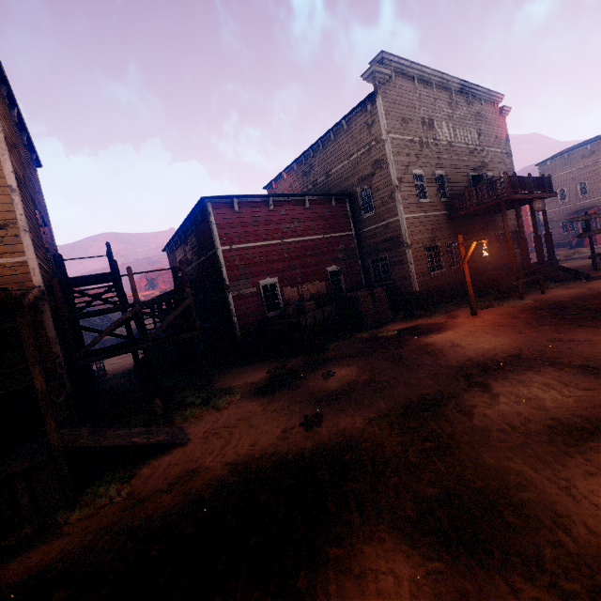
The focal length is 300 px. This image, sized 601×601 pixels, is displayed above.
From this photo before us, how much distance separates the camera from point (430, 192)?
16359mm

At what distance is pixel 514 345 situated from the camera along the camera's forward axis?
812 cm

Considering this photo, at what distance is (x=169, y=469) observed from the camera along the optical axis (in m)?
5.57

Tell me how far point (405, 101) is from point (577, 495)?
17814 mm

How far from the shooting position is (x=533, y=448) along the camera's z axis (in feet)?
13.3

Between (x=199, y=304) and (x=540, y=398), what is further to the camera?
(x=199, y=304)

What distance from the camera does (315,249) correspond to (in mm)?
15492

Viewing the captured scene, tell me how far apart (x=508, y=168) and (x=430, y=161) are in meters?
9.73

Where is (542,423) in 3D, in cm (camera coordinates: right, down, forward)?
(366, 185, 455)

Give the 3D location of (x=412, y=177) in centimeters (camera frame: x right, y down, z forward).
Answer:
(582, -640, 1558)

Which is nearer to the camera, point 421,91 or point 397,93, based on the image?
point 397,93

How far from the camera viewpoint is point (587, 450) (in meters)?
3.81

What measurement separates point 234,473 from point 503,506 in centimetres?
377

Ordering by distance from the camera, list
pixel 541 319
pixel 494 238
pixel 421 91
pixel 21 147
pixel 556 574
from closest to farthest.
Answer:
pixel 556 574, pixel 541 319, pixel 21 147, pixel 421 91, pixel 494 238

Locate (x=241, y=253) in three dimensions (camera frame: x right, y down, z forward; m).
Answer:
(-2.59, -2.10, 13.28)

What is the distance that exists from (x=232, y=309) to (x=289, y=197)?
627 cm

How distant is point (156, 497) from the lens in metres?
4.81

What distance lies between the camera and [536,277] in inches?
540

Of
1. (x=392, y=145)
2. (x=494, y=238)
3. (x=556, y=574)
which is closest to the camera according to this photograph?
(x=556, y=574)

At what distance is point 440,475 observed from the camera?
3.94 m

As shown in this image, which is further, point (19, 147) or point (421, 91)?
point (421, 91)

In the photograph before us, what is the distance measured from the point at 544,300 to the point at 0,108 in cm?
1998

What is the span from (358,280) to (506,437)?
12940 millimetres
